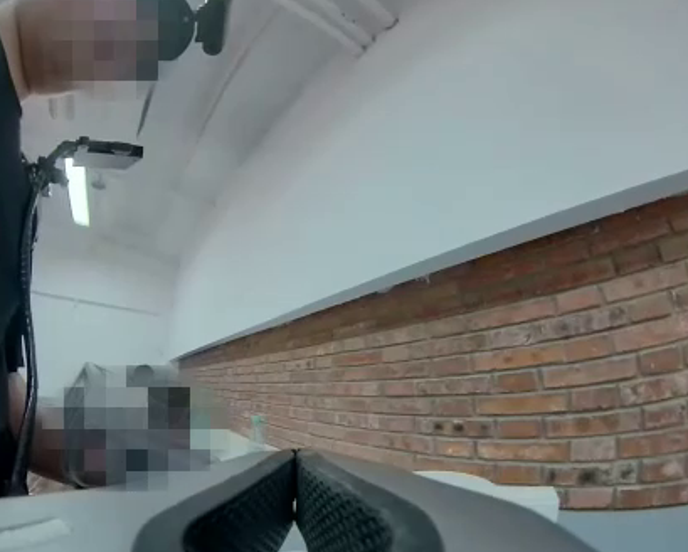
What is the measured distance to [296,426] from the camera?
41.11 inches

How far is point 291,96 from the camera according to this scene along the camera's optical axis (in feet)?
5.69

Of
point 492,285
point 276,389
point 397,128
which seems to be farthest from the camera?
point 276,389

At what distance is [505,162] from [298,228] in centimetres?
88.4

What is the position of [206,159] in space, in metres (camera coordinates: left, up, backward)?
(1.233, 1.143, -2.120)

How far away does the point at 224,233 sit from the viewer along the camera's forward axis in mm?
2086

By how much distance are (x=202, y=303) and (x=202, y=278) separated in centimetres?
32.2

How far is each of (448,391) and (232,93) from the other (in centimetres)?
223.4

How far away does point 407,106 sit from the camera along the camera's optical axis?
3.018 feet

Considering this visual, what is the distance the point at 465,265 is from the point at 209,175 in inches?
97.54

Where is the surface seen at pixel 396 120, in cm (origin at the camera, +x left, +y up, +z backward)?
(-21.0, 59.8, -94.4)

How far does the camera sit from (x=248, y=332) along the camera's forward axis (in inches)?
56.65

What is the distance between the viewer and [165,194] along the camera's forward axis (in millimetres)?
2396

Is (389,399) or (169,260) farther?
(169,260)

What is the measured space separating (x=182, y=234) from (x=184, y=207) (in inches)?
22.69

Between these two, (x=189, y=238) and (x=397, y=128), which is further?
(x=189, y=238)

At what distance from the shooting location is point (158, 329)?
3011 mm

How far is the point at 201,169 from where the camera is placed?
2207 mm

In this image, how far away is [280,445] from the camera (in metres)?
1.08

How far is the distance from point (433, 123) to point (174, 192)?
2687 mm

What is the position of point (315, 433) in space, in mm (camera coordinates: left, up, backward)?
(108, -675, -956)

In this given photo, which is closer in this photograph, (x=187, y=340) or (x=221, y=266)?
(x=221, y=266)

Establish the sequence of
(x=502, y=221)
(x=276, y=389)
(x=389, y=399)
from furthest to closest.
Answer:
(x=276, y=389) → (x=389, y=399) → (x=502, y=221)
